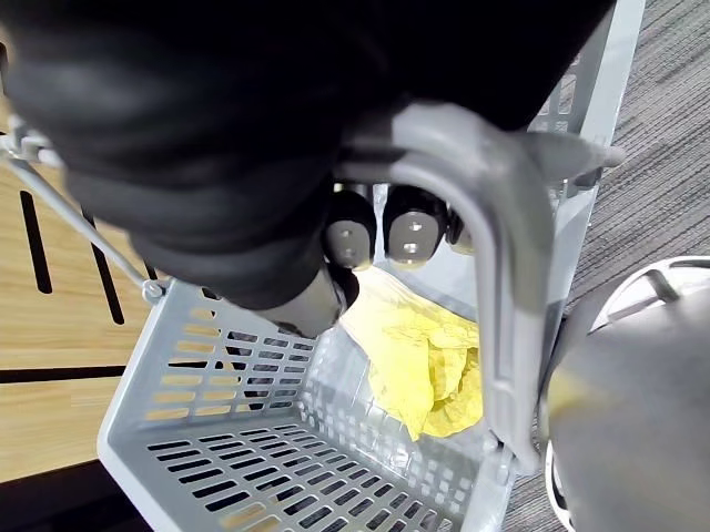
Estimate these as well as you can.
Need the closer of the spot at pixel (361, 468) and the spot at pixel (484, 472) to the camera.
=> the spot at pixel (484, 472)
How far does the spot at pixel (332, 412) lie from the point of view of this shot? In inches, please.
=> 15.2 in
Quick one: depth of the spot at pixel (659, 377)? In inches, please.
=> 3.9 in
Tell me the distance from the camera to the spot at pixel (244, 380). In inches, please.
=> 13.6 in
